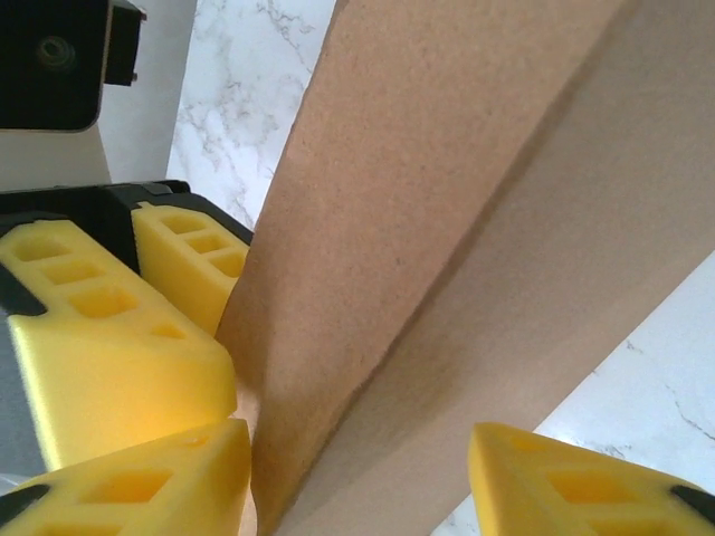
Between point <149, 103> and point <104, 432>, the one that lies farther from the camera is point <149, 103>.
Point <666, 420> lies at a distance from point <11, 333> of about 8.2 inches.
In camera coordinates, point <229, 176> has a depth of 17.1 inches.
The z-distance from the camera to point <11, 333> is 3.0 inches.
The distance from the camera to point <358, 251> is 2.8 inches.
